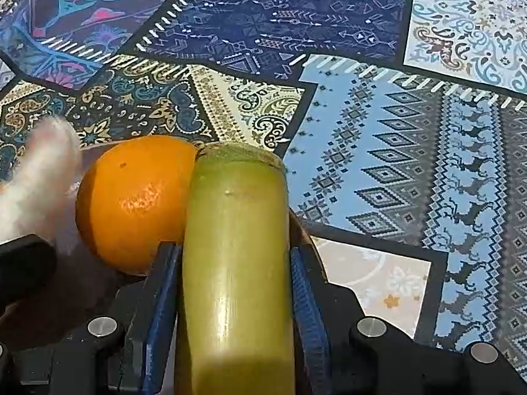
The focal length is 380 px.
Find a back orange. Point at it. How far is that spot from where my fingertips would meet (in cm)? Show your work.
Where the fingertips would meet: at (234, 268), depth ~ 12.9 cm
Back orange: at (135, 205), depth ~ 13.8 cm
Ahead = object depth - fingertip depth = 13.8 - 12.9 = 0.9 cm
Right of the fingertips ~ -3.7 cm
Down from the fingertips ~ -2.1 cm
Distance = sqrt(ahead**2 + right**2 + down**2) = sqrt(0.9**2 + (-3.7)**2 + (-2.1)**2) = 4.3 cm
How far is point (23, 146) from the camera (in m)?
0.242
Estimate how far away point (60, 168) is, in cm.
12.6
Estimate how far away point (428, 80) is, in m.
0.227
